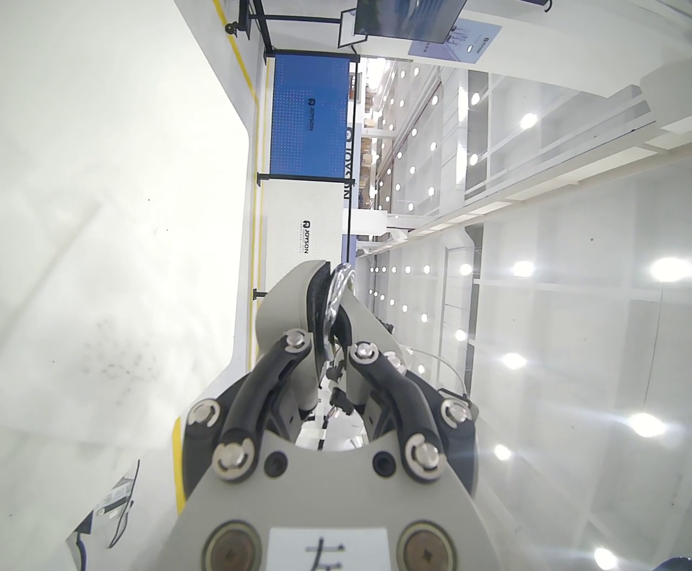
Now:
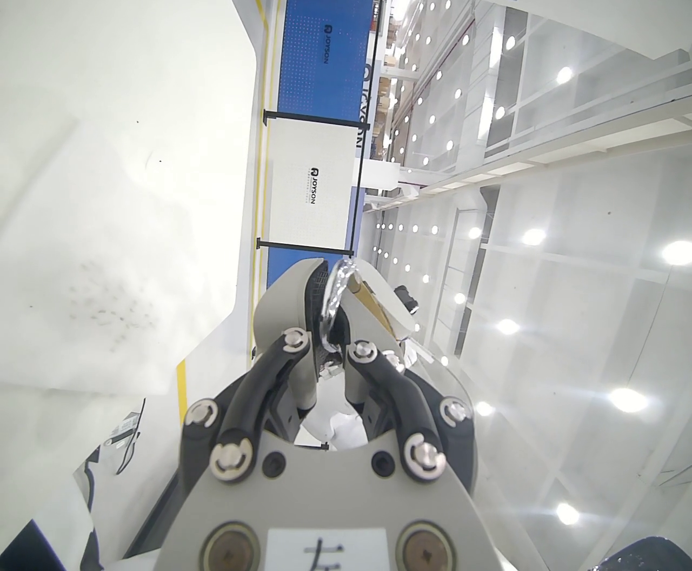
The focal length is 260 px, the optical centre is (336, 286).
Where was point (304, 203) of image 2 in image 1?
[297, 253]
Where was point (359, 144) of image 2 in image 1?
[346, 196]
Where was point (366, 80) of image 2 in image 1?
[349, 141]
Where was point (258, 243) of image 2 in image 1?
[255, 294]
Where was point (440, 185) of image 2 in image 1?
[426, 228]
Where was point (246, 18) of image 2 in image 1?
[239, 97]
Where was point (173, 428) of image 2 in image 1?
[167, 498]
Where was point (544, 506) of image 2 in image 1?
[578, 549]
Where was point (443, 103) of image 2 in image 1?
[420, 155]
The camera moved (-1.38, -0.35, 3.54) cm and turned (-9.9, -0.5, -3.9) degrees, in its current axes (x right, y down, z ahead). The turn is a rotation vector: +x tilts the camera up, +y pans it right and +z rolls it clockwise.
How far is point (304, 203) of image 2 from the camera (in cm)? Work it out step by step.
In image 1: (297, 253)
Lens distortion: small
Without the rotation = (297, 253) rotated by (9.9, 0.5, 3.9) degrees = (302, 203)
Disparity in x = 302 - 304 = -2 px, too small to triangulate
Estimated depth ~ 300.2 cm
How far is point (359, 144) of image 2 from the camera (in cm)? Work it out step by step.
In image 1: (346, 196)
Lens distortion: small
Without the rotation = (346, 196) rotated by (9.9, 0.5, 3.9) degrees = (357, 143)
Disparity in x = 357 - 359 = -2 px, too small to triangulate
Estimated depth ~ 294.0 cm
